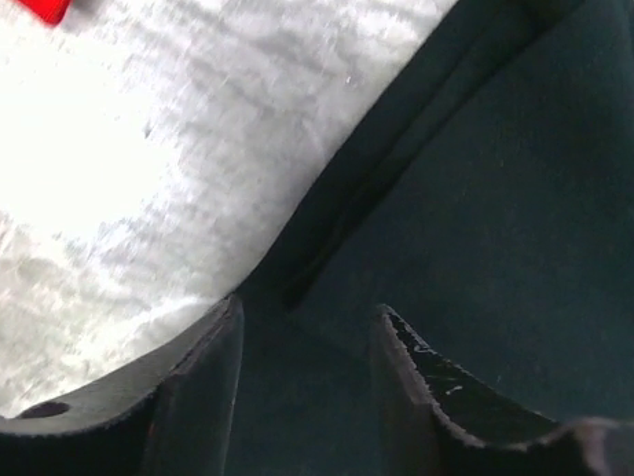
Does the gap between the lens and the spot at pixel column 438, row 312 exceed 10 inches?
Nope.
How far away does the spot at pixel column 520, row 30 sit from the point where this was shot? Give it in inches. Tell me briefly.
That's 6.1 inches.
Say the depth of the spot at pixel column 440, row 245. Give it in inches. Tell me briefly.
About 6.9 inches from the camera.
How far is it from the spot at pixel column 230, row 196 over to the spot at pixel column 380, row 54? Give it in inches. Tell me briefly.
~2.3 inches
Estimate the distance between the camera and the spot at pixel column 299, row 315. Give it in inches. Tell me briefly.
About 6.8 inches.
